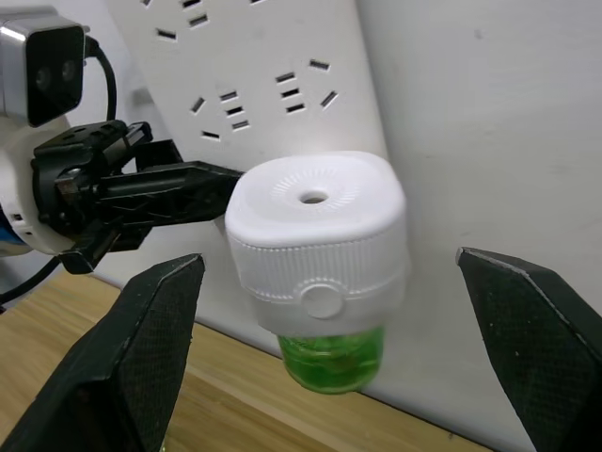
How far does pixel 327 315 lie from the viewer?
0.108 m

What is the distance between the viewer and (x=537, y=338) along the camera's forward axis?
0.070 meters

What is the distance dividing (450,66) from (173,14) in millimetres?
115

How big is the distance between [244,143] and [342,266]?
0.081 metres

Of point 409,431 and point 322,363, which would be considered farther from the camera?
point 409,431

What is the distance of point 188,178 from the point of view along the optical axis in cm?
16.1

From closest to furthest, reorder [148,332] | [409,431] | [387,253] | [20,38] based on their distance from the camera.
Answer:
[148,332], [387,253], [20,38], [409,431]

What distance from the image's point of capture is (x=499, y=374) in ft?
0.270

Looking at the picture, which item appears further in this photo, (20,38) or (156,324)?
(20,38)

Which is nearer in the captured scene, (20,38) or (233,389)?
(20,38)

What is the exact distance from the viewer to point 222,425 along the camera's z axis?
343 millimetres

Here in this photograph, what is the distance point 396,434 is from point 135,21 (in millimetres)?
350

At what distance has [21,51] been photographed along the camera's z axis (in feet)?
0.421

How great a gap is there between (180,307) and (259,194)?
0.165 feet

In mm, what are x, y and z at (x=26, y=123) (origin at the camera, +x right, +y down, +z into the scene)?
(-111, -39, 143)

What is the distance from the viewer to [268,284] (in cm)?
10.7

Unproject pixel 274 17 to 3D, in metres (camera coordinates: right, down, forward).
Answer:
(-0.010, -0.072, 0.127)

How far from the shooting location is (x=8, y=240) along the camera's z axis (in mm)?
172

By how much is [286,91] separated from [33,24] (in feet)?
0.321

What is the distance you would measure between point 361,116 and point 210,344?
351mm

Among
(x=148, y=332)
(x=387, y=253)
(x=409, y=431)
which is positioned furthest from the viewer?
(x=409, y=431)

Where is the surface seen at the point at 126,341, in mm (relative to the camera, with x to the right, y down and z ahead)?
(-30, 20, 61)

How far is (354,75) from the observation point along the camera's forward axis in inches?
5.42
